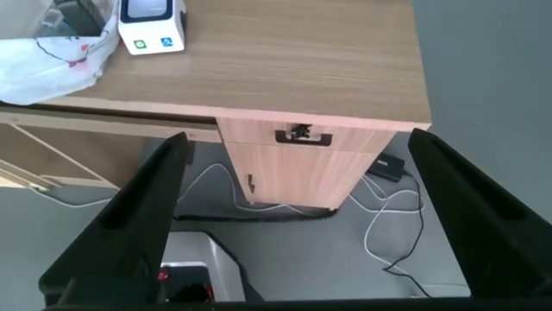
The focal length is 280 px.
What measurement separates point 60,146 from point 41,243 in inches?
16.58

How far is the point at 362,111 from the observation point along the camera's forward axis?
0.439 metres

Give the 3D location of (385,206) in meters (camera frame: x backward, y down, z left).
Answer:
(-1.082, 0.203, -0.432)

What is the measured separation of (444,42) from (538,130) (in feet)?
1.938

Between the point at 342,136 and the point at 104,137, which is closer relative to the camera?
the point at 342,136

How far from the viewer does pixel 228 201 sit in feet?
3.388

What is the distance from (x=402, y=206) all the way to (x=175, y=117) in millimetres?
923

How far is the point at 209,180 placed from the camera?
1.065 meters

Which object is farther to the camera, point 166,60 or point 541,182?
point 541,182

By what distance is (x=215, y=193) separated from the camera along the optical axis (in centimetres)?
104.6

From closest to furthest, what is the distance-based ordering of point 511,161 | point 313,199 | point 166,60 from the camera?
1. point 166,60
2. point 313,199
3. point 511,161

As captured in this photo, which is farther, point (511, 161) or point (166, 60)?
point (511, 161)

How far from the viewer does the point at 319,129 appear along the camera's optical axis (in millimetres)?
481

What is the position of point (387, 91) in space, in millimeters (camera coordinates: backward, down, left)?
(-458, -103, -186)

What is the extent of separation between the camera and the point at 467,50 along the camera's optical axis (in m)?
1.423

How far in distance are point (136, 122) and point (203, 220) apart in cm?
58.2

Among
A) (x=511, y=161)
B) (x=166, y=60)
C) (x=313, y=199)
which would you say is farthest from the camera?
(x=511, y=161)

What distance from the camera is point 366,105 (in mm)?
444

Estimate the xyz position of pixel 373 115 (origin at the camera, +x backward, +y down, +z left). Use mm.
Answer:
(-437, -61, -155)

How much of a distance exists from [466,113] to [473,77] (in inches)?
9.00

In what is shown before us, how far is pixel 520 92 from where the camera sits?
1336mm

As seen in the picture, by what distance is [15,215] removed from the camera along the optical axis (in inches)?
39.50

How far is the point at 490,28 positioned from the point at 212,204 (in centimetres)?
169.1
